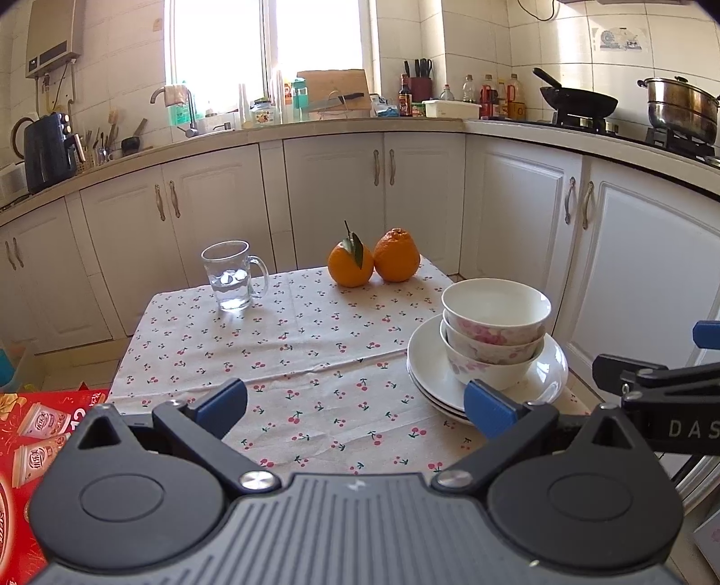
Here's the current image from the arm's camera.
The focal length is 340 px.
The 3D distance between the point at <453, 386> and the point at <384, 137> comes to 109.4 cm.
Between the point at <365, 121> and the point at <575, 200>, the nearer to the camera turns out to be the point at <575, 200>.
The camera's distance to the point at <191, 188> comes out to 105.8 cm.
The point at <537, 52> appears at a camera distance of 112.6 cm.
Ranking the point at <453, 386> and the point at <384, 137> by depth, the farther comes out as the point at <384, 137>.
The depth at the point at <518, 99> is 133.6 cm.
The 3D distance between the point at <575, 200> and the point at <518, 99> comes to 94.6 cm.
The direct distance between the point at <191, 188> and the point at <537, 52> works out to 171.0 cm.
